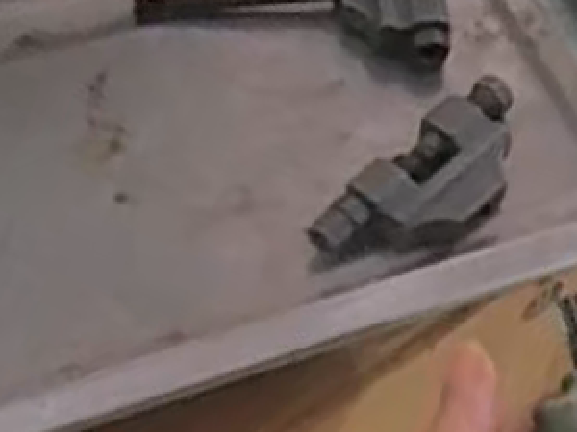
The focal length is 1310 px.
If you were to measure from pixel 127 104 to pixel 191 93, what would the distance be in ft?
0.073

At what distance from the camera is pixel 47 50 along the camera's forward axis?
470 mm

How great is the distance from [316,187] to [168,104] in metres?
0.060

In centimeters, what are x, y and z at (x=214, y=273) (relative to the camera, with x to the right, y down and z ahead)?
(-2.4, 1.8, 42.0)

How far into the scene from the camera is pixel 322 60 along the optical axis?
0.469 m

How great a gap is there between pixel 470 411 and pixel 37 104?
22.3 centimetres

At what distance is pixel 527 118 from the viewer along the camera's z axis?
0.456 m

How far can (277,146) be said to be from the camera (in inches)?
17.54

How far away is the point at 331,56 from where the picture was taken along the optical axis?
472mm

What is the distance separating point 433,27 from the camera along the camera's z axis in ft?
1.494

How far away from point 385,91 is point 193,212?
0.288 feet

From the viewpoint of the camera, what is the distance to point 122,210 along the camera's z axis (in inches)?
16.86

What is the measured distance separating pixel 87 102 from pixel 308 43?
0.082 meters

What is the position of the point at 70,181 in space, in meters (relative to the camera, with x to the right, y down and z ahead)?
(-0.072, -0.011, 0.433)

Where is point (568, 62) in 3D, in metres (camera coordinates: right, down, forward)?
(0.098, -0.054, 0.463)

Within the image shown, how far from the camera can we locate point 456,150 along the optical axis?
42.8cm

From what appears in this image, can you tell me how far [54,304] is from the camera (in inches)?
16.10
